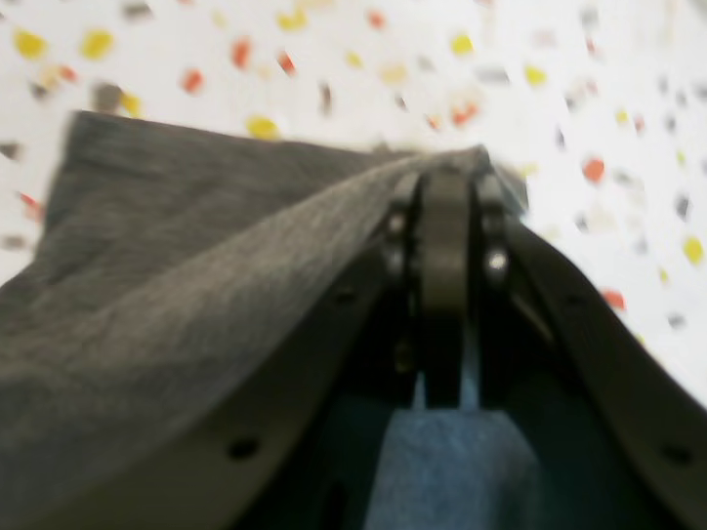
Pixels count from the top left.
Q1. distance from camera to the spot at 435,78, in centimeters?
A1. 24.4 centimeters.

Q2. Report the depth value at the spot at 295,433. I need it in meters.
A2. 0.063 meters.

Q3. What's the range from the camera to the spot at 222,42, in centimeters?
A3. 25.0 centimeters.

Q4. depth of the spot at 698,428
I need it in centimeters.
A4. 5.6 centimeters.

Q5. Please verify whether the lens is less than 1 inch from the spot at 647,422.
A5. No.

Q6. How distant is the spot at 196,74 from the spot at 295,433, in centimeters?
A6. 22.0 centimeters.

